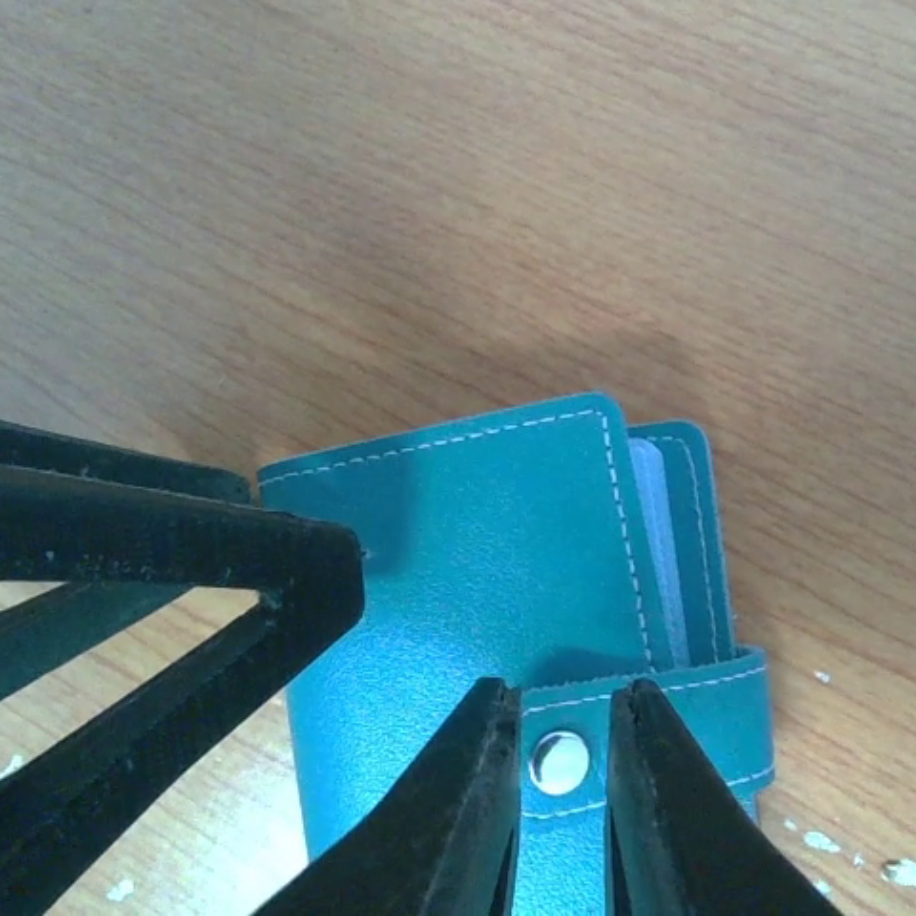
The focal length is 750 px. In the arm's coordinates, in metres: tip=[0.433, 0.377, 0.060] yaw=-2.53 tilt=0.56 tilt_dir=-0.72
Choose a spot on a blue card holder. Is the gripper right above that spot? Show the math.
Blue card holder: at (542, 542)
Going straight down, the gripper lands at: (591, 672)
Error right in the picture ≈ -0.008 m
Error up in the picture ≈ 0.019 m
Picture right, in the arm's axes = (cos(yaw), sin(yaw)) = (cos(-2.53), sin(-2.53)) = (-0.819, -0.574)
Picture up, in the arm's axes = (-sin(yaw), cos(yaw)) = (0.574, -0.819)
Move = error right × picture right + error up × picture up = -0.008 × (-0.819, -0.574) + 0.019 × (0.574, -0.819) = (0.017, -0.011) m
Goal = tip + move = (0.433, 0.377) + (0.017, -0.011) = (0.450, 0.366) m
Distance to move = √(0.017² + (-0.011)²) = 0.02025 m
Lined up (within 0.02 m)? 0.02025 ≥ 0.02, so no
